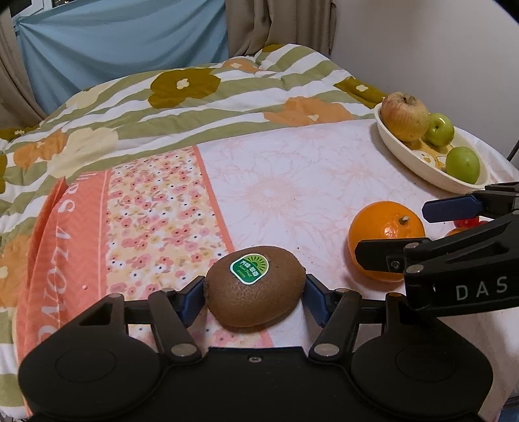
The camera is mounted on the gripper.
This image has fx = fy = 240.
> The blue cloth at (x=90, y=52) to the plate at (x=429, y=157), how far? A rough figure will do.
148 cm
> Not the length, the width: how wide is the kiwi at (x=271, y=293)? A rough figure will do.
6 cm
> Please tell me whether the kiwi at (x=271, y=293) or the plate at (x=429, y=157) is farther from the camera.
the plate
